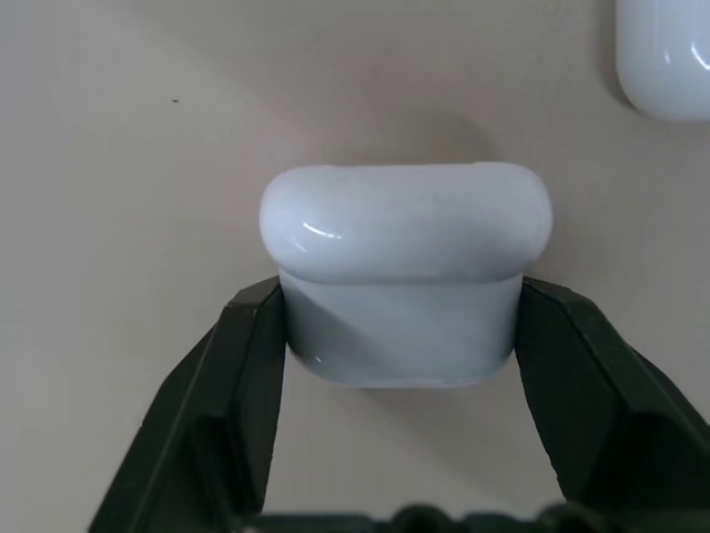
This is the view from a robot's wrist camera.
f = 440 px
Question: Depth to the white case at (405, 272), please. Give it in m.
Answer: about 0.075 meters

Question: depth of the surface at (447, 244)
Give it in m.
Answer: about 0.071 meters

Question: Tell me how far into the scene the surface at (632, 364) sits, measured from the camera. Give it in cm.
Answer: about 6.4 centimeters

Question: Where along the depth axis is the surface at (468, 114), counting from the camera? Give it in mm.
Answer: about 94 millimeters

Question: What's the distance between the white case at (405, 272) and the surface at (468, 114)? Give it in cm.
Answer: about 4.3 centimeters

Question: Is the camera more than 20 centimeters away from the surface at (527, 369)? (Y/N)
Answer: N

